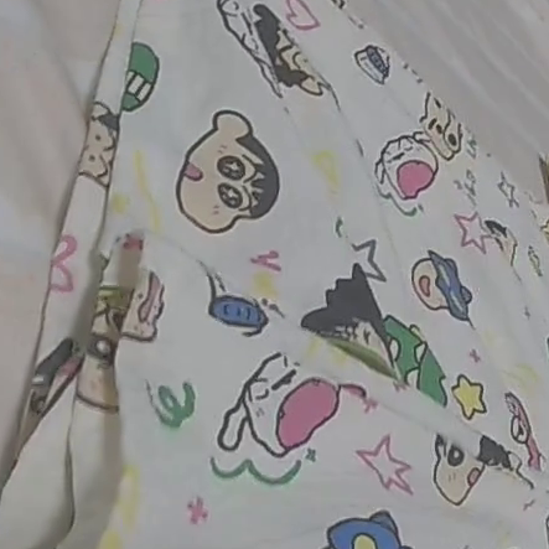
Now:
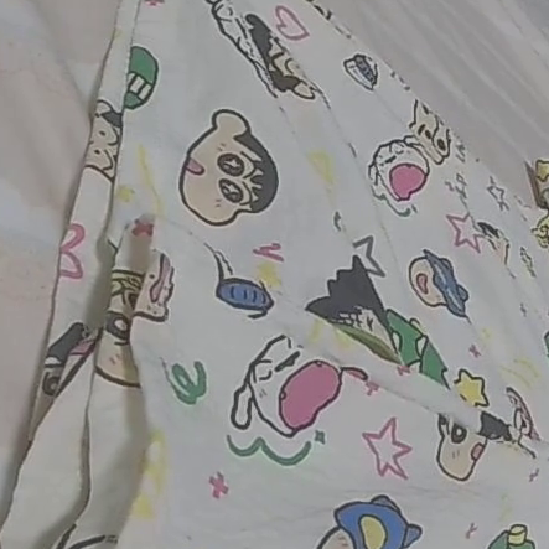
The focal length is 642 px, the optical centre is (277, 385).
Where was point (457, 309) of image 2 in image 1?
[460, 312]
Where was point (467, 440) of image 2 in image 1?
[464, 463]
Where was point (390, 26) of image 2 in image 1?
[406, 14]
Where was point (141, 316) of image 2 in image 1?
[128, 337]
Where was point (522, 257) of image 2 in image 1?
[529, 256]
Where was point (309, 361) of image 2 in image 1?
[305, 379]
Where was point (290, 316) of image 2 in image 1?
[286, 333]
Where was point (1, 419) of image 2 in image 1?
out of view
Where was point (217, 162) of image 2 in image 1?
[216, 166]
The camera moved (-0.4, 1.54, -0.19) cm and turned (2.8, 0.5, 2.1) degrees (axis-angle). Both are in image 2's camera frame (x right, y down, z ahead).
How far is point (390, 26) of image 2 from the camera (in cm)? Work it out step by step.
Same point in image 1: (406, 14)
Lens distortion: too large to triangulate
Depth by eye ≈ 42.0 cm
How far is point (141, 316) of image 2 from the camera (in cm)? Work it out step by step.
Same point in image 1: (128, 337)
Lens distortion: small
With the camera's turn undone = (128, 337) rotated by (-2.8, -0.5, -2.1) degrees = (121, 374)
Shift in y = 374 - 316 = 58 px
Pixels from centre = 374 - 385 = -11 px
Depth = (focal length * move down - pixels from centre * move ahead) / shift = (642 * 1.54 - (-11) * (-0.19)) / 58 = (988.68 - 2.09) / 58 = 986.59 / 58 = 17.0 cm
